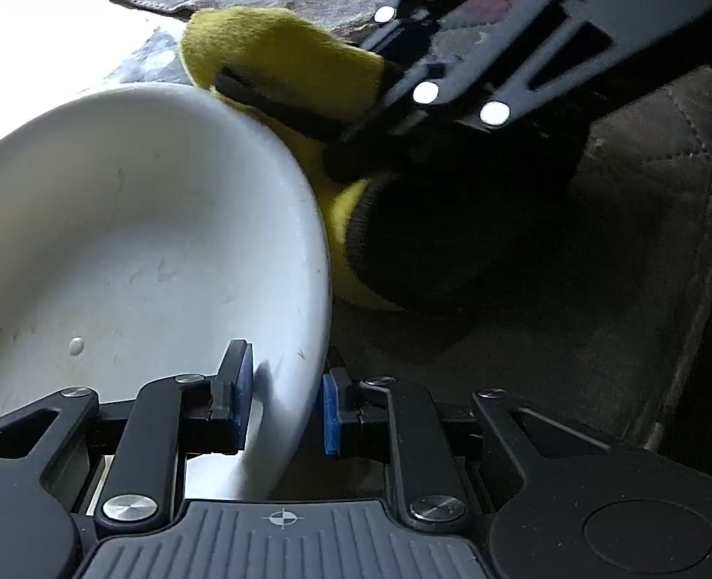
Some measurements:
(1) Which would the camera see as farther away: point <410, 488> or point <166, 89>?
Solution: point <166, 89>
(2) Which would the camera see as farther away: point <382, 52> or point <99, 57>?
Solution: point <99, 57>
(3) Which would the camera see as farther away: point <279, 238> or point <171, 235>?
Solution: point <171, 235>
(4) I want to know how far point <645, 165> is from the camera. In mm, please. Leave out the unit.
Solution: 195
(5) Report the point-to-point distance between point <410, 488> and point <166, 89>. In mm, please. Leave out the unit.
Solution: 180
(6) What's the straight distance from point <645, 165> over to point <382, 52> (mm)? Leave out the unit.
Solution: 122
